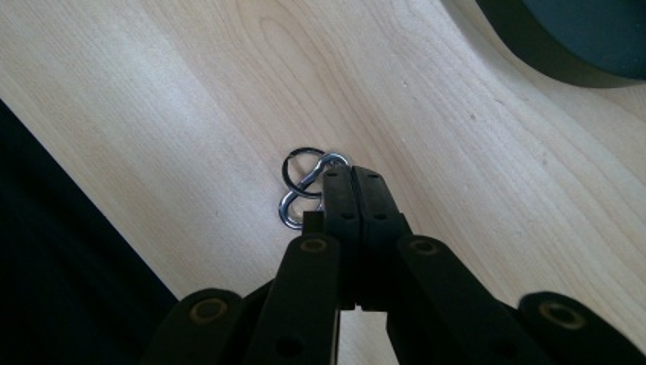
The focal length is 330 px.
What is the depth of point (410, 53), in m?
0.172
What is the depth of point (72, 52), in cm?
17.4
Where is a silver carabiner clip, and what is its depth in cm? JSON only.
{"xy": [331, 158], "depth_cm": 18.0}
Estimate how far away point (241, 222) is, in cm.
18.6
